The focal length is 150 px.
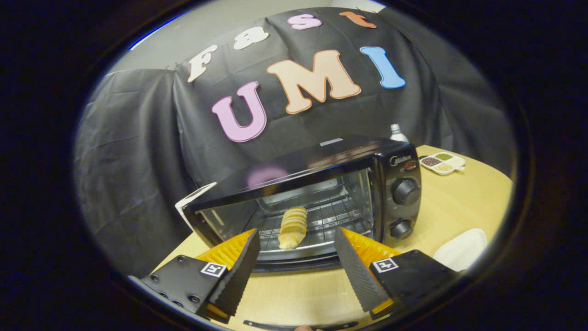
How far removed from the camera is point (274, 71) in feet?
1.717

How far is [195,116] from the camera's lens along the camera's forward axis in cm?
67.8

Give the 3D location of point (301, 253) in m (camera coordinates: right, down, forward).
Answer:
(0.005, 0.159, 0.218)

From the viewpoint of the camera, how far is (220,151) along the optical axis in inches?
28.39

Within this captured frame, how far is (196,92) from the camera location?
635 mm

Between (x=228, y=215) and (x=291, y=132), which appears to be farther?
(x=291, y=132)

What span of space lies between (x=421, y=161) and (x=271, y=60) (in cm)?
81.3

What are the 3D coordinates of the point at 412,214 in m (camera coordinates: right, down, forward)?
(0.155, 0.068, 0.152)

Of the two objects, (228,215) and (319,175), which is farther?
(228,215)

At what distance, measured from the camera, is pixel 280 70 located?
517 mm

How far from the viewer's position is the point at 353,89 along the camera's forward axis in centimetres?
51.3

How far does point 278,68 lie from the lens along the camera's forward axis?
514 mm

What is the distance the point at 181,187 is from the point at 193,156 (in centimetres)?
22.4

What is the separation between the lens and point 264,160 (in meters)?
0.689

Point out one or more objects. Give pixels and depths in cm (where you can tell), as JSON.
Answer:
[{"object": "golden ridged bread roll", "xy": [292, 227], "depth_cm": 21.4}, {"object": "pale wooden table", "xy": [459, 202]}, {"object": "wire rack", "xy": [330, 214]}, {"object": "clear plastic bottle", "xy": [398, 133]}, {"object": "white oval plate", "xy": [461, 248]}, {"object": "glass door", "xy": [317, 197]}]

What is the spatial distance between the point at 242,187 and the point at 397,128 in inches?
16.15

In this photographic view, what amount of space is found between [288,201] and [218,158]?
1.820 ft

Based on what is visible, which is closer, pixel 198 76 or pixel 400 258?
pixel 400 258
